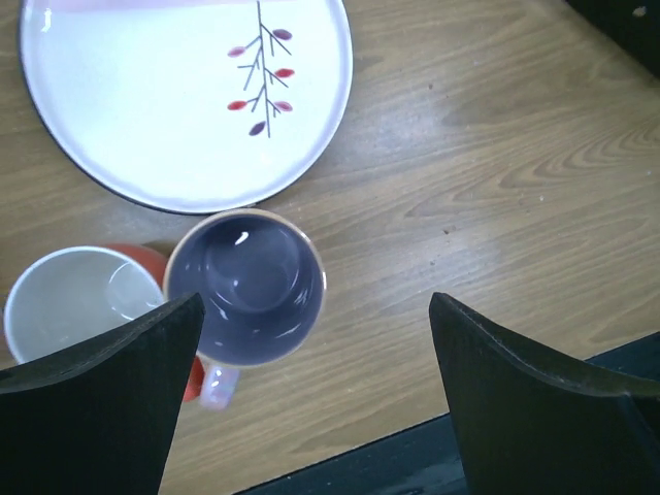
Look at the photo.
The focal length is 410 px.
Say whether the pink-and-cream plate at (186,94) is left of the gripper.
Yes
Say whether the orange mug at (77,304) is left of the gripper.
Yes
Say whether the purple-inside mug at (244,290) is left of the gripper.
Yes
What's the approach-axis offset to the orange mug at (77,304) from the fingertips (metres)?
0.060 m
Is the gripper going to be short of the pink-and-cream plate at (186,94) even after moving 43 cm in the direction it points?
No
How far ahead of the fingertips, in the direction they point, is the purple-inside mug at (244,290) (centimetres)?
10.2 cm
